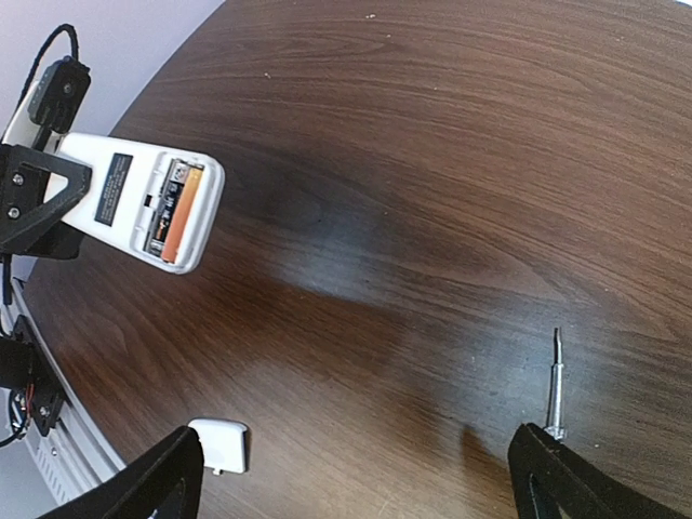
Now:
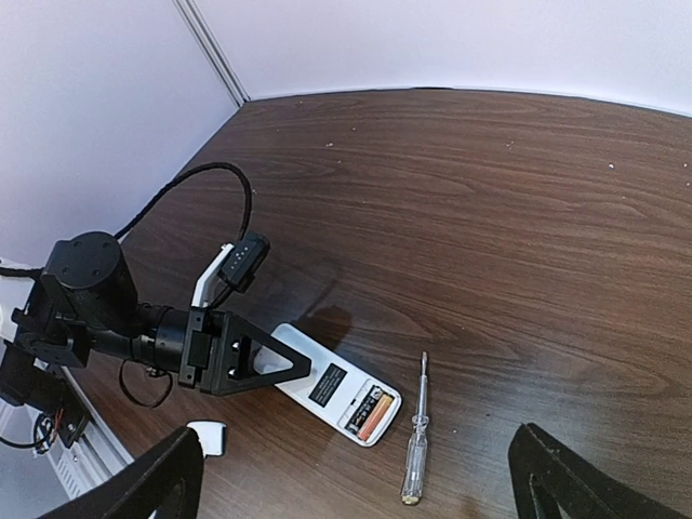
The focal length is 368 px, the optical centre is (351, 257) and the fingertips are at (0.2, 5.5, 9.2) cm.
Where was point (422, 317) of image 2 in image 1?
[548, 267]
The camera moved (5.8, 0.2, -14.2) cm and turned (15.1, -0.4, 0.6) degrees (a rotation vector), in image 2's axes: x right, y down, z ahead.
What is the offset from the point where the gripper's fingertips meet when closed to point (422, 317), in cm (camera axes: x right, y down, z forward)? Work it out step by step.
Match in image 1: (548, 267)
Lens distortion: too large to triangulate
Depth ≈ 33.7 cm
Right of the camera ≈ 6.7 cm
Down from the camera ≈ 5.6 cm
From the fingertips = (right, down, depth) - fingertips = (6.7, 5.6, 33.7) - (0.2, 5.5, 9.2) = (6.5, 0.1, 24.5) cm
Would closing now pinch that exact spot? no
